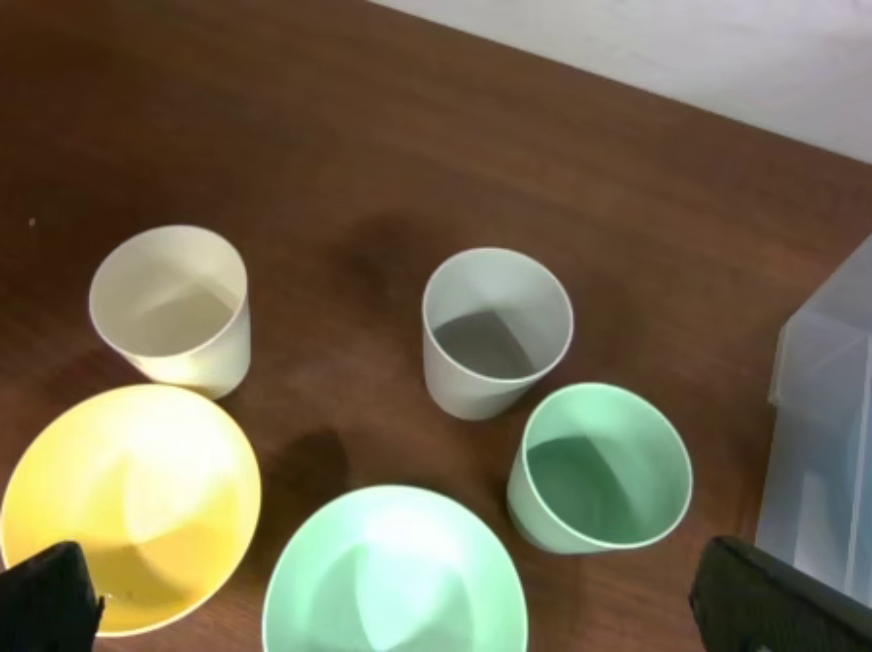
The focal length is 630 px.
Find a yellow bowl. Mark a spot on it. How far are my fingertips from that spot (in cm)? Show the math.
Where the fingertips would meet: at (394, 574), depth ≈ 9.5 cm
Yellow bowl: at (134, 484), depth ≈ 34.9 cm
Ahead = object depth - fingertip depth = 34.9 - 9.5 = 25.4 cm
Right of the fingertips ≈ -14.6 cm
Down from the fingertips ≈ 4.0 cm
Distance = √(ahead² + right² + down²) = √(25.4² + (-14.6)² + 4.0²) = 29.6 cm
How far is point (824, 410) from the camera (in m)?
0.316
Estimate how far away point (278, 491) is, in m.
0.356
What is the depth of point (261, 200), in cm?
45.1
